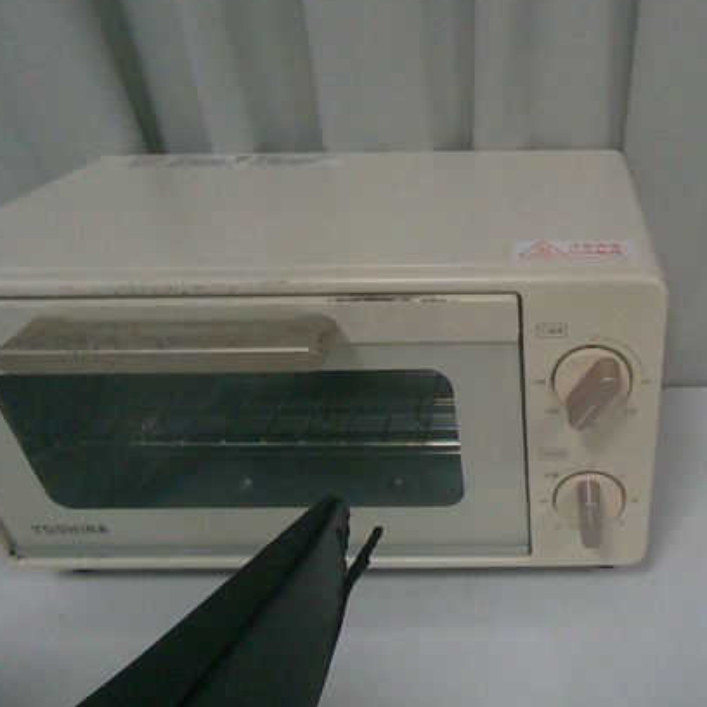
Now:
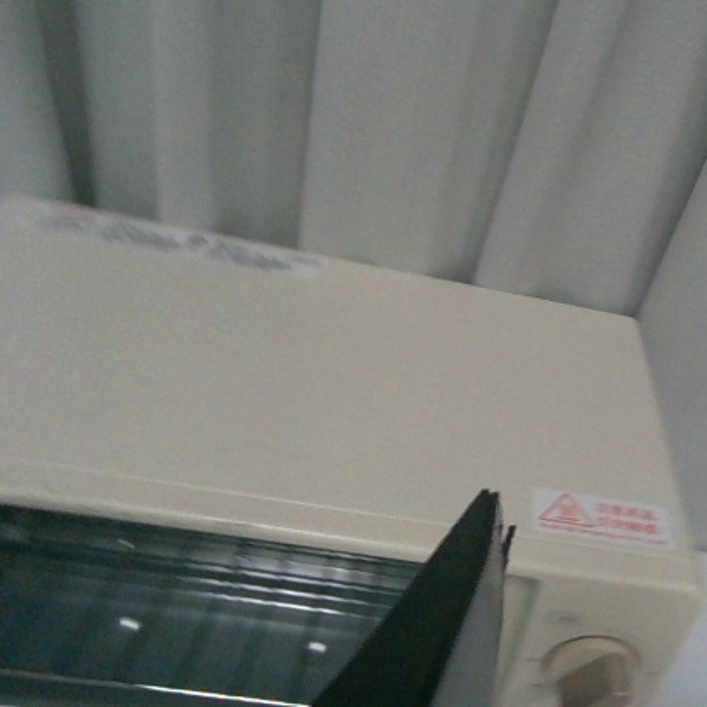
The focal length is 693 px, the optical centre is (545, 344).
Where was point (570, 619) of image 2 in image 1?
[558, 329]
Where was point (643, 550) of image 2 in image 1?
[608, 262]
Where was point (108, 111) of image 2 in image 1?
[164, 93]
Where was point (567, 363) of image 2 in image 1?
[551, 180]
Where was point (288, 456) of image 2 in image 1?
[311, 244]
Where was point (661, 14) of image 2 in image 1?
out of view
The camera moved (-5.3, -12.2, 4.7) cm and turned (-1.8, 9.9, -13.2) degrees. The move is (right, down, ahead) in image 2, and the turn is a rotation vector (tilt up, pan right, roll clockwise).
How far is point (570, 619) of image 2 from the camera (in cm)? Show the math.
Match in image 1: (558, 329)
Lens distortion: small
Corrected for the turn = (558, 329) rotated by (1.8, -9.9, 13.2) degrees = (444, 297)
Disparity in y = 297 - 619 = -322 px
Pixels from centre = 297 - 344 = -47 px
Depth = (focal length * move down - pixels from centre * move ahead) / disparity = (693 * (-12.2) - (-47) * 4.7) / (-322) = (-8454.6 - (-220.9)) / (-322) = -8233.7 / (-322) = 25.6 cm
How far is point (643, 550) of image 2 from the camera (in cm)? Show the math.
Match in image 1: (608, 262)
Lens distortion: small
Corrected for the turn = (608, 262) rotated by (1.8, -9.9, 13.2) degrees = (509, 243)
Disparity in y = 243 - 550 = -307 px
Pixels from centre = 243 - 344 = -101 px
Depth = (focal length * move down - pixels from centre * move ahead) / disparity = (693 * (-12.2) - (-101) * 4.7) / (-307) = (-8454.6 - (-474.7)) / (-307) = -7979.9 / (-307) = 26.0 cm
